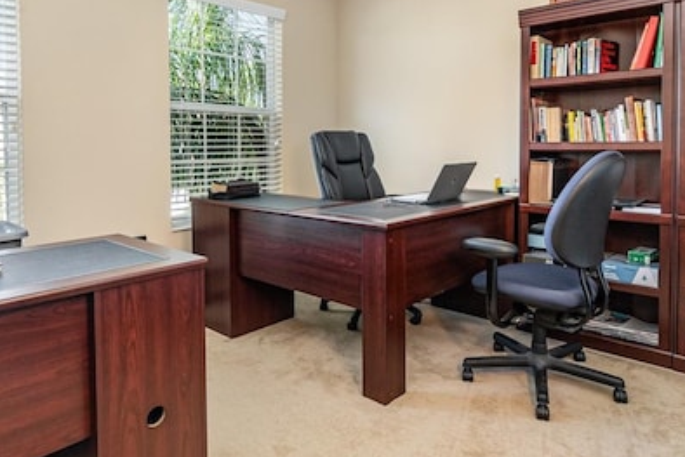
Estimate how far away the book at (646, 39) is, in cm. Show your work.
Edge pixels: (656, 15), (638, 70)
Real size ≈ 30.7 cm
Apparent size = √((656 − 638)² + (70 − 15)²) = 58 px
Focal length ≈ 500 px
Depth = focal length × real size / apparent size = 500 × 30.7 / 58 = 264.7 cm
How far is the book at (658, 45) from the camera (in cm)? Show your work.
Edge pixels: (661, 16), (653, 67)
Real size ≈ 26.7 cm
Apparent size = √((661 − 653)² + (67 − 16)²) = 52 px
Depth = focal length × real size / apparent size = 500 × 26.7 / 52 = 256.7 cm
